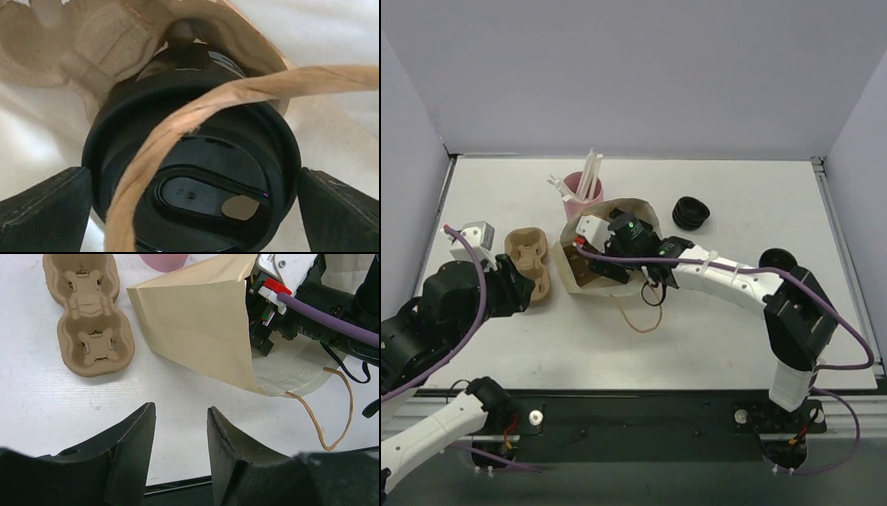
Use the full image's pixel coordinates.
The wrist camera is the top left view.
<question>whats the distance to the coffee cup at (207, 203) from the gripper fingers</question>
<answer>1.8 centimetres.</answer>
